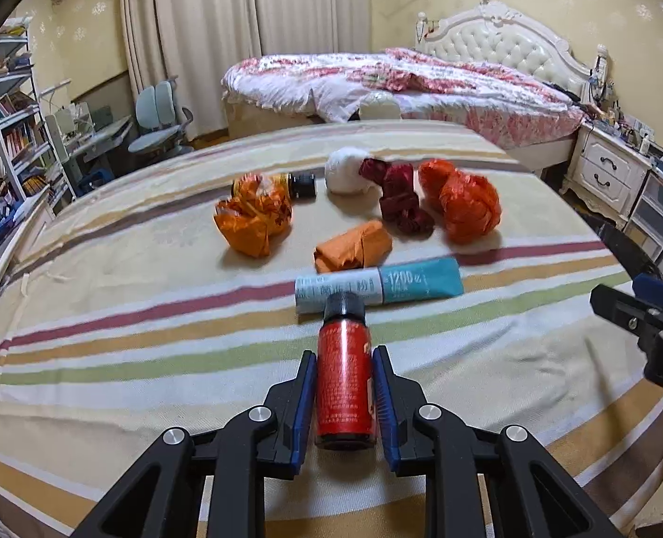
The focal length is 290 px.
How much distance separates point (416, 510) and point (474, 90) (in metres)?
1.061

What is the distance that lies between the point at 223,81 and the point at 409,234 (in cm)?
204.1

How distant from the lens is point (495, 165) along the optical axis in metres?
0.280

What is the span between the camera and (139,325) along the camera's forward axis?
0.502 ft

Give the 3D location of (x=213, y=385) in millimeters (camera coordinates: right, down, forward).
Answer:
(-58, 56, 123)

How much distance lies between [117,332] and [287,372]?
0.125 metres

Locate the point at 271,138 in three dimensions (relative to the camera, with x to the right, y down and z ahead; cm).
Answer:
(-8.6, -18.7, 37.3)

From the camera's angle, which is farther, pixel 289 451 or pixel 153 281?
pixel 153 281

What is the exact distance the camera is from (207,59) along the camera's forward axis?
1.892 metres

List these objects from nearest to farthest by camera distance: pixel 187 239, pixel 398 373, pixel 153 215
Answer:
pixel 398 373 < pixel 187 239 < pixel 153 215

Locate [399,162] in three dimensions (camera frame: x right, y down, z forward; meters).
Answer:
(0.069, -0.111, 0.279)

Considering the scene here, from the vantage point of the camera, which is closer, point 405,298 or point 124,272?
point 405,298

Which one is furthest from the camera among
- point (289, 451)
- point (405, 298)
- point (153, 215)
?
point (153, 215)

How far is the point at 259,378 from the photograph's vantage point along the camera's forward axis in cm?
12.5

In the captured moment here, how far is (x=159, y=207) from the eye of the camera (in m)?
0.263

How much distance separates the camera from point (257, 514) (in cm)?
4.1

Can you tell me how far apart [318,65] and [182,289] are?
151.8cm

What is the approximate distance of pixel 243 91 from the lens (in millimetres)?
1124

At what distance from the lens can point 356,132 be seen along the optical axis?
0.360 m

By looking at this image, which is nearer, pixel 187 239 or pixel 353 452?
pixel 353 452

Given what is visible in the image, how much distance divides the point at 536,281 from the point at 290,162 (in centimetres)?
25.8

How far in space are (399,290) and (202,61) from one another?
2.834m

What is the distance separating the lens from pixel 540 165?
1.126 meters
